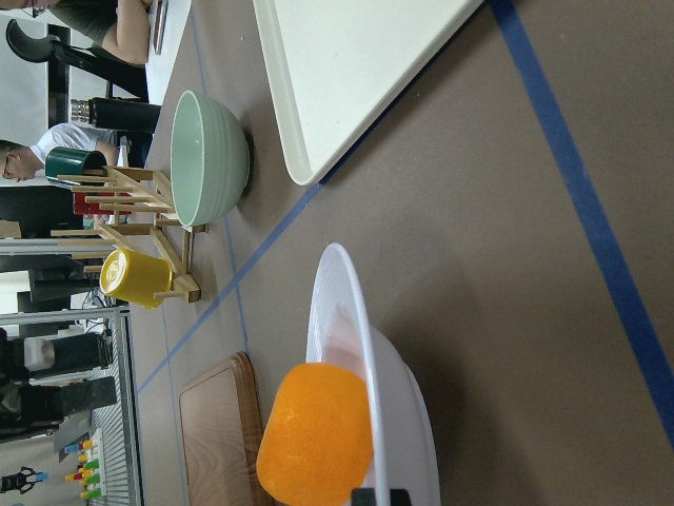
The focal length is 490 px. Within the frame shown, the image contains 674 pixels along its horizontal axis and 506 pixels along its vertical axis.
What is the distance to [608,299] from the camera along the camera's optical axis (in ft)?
0.629

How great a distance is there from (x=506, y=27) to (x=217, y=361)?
1.813 ft

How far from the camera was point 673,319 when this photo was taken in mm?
172

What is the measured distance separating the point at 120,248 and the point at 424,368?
1.828ft

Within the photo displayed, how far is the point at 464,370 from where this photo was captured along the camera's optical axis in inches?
10.02

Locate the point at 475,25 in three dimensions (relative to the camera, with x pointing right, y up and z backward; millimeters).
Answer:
(69, 113, -243)

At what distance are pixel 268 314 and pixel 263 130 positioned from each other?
0.612 ft

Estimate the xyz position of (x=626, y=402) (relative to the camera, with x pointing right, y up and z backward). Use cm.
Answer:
(11.1, -5.8, -18.6)

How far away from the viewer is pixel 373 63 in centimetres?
32.0

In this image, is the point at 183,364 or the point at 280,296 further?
the point at 183,364

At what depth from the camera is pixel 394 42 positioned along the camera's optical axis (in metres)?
0.297

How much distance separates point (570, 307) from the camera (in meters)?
0.206

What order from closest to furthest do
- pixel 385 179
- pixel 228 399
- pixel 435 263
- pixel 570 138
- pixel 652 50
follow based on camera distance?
pixel 652 50 → pixel 570 138 → pixel 435 263 → pixel 385 179 → pixel 228 399

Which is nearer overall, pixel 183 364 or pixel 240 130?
pixel 240 130

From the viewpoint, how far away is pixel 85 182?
70.3cm

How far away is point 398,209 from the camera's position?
307mm

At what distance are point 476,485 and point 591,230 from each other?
14.0 cm

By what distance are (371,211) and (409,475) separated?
0.208 m

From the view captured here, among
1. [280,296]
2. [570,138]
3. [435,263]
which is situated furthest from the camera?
[280,296]

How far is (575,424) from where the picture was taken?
0.203m

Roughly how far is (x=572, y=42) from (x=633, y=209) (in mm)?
74

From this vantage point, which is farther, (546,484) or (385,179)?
(385,179)

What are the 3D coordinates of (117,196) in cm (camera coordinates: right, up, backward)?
(-32.1, 8.0, -70.9)
